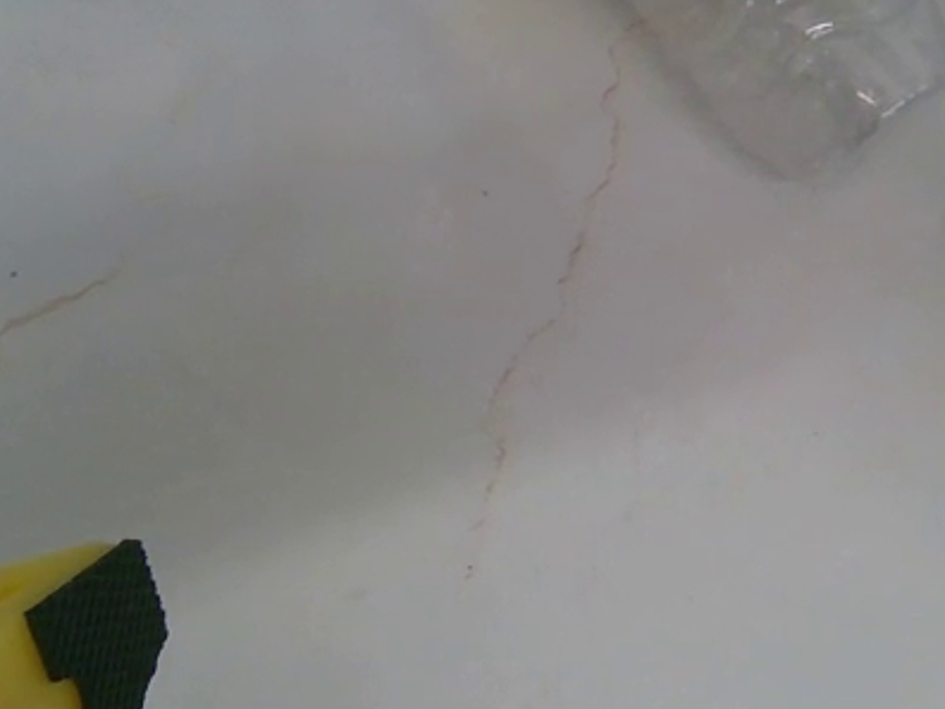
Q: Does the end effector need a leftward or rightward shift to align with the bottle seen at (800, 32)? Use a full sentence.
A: In this image, the bottle seen at (800, 32) sits on the gripper's right.
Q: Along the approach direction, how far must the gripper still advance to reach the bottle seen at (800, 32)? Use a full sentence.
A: Along the tool axis, the bottle seen at (800, 32) sits beyond the tool tip by 23.6 centimeters.
